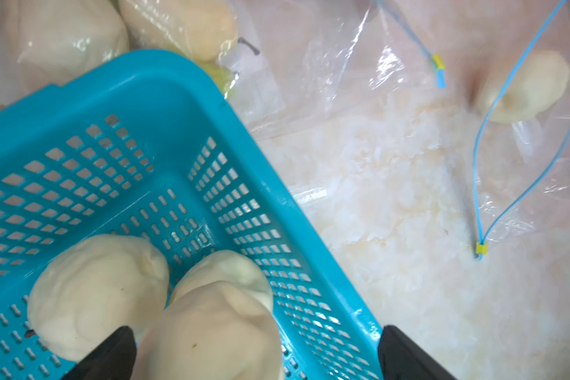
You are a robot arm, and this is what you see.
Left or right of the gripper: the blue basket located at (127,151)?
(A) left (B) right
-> (A)
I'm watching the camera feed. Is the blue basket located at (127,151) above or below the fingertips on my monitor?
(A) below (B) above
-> (B)
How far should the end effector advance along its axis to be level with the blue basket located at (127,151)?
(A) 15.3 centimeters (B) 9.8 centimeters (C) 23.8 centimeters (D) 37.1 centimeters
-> (B)
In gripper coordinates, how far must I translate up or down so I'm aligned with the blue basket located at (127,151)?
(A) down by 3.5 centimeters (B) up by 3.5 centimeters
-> (B)
